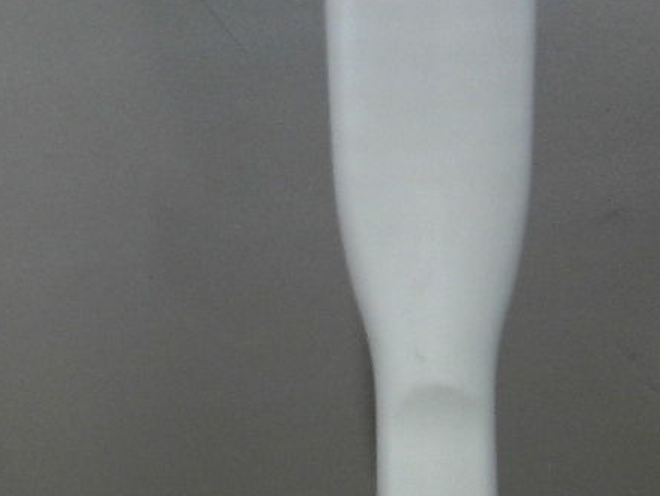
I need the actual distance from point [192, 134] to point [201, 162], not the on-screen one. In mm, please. about 12 millimeters
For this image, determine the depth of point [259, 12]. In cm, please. about 29.4 centimeters
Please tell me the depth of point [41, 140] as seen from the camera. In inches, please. about 12.4 inches
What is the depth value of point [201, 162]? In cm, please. about 30.1 centimeters
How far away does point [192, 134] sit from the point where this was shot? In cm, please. about 30.2 centimeters
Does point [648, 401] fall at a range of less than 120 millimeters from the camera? no
